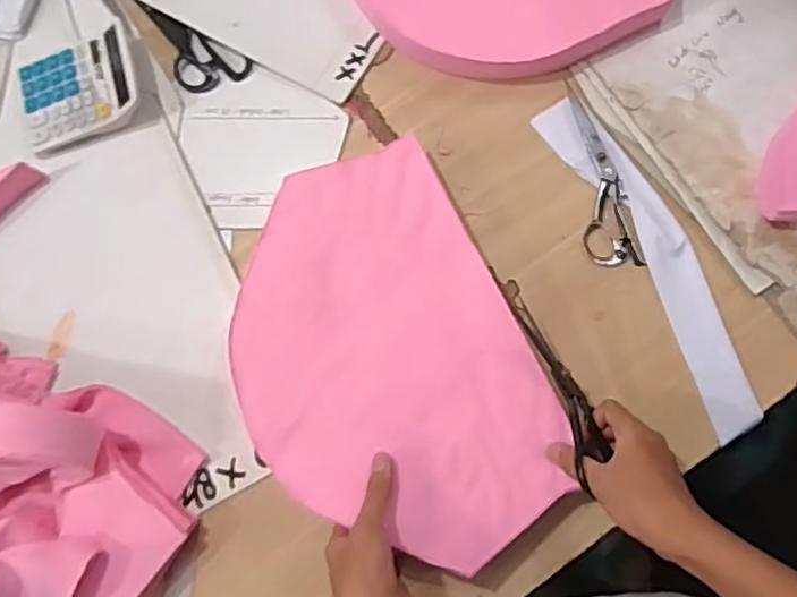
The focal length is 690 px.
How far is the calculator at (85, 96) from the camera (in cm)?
77.2
